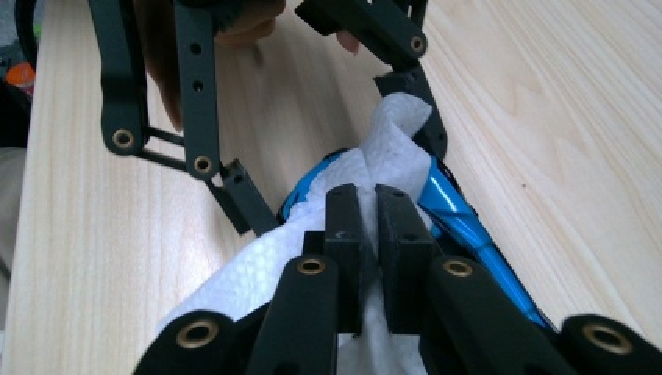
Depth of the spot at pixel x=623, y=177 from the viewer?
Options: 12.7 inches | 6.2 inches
6.2 inches
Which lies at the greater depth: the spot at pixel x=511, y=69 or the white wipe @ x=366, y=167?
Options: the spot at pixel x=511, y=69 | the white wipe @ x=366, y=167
the spot at pixel x=511, y=69
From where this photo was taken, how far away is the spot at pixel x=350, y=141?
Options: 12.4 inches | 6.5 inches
6.5 inches
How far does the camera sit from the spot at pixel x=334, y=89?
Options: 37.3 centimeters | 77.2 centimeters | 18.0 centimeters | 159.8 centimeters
18.0 centimeters
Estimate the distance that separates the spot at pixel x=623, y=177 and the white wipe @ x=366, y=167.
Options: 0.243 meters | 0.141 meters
0.141 meters
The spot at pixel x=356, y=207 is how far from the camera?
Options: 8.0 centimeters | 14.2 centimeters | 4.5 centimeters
8.0 centimeters
